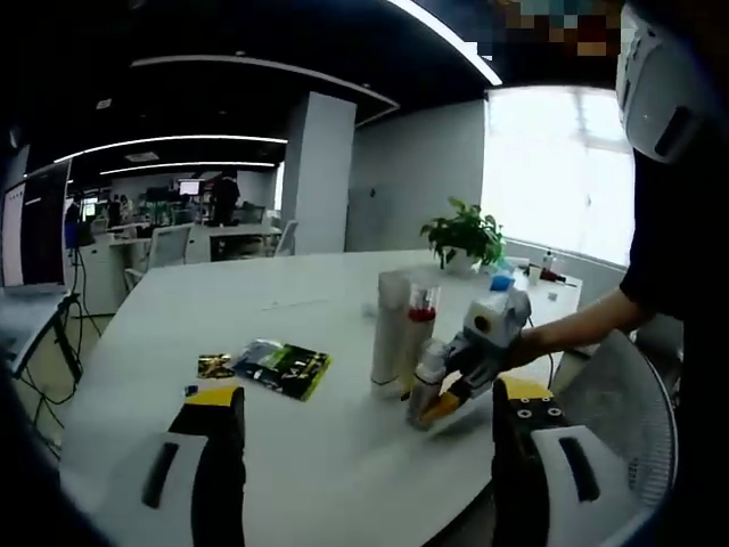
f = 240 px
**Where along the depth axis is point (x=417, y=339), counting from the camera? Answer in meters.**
0.31 m

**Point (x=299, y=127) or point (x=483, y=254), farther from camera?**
Point (x=299, y=127)

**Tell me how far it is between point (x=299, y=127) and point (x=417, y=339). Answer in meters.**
3.36 m

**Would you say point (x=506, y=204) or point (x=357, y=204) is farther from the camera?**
Point (x=357, y=204)

